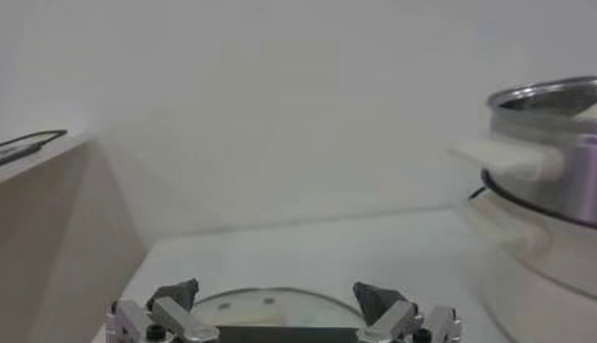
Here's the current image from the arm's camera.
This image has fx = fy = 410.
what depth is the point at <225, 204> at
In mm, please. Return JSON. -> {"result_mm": 694}
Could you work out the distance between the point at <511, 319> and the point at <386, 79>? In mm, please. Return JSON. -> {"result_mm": 391}
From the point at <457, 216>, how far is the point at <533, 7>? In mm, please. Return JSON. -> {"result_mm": 325}
